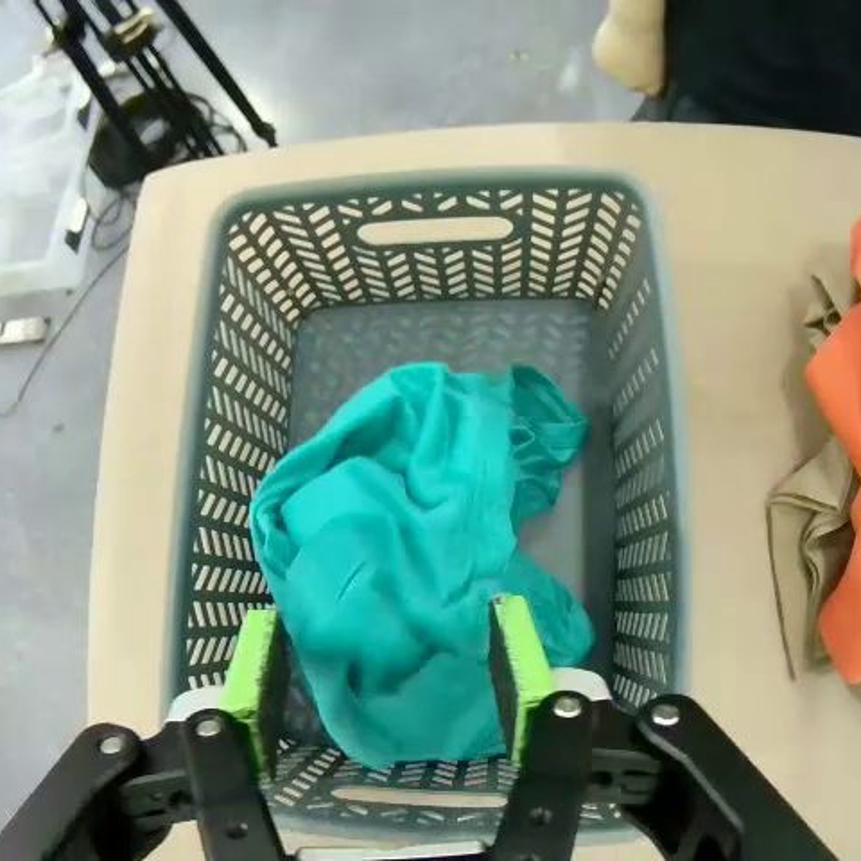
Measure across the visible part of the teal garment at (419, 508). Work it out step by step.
Real span ≈ 20.1 cm
Edge pixels: (415, 364), (426, 759)
Span in the image = √((426 - 415)² + (759 - 364)²) = 395 px
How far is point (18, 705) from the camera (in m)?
1.315
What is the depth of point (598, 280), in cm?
35.9
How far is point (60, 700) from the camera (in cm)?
129.9
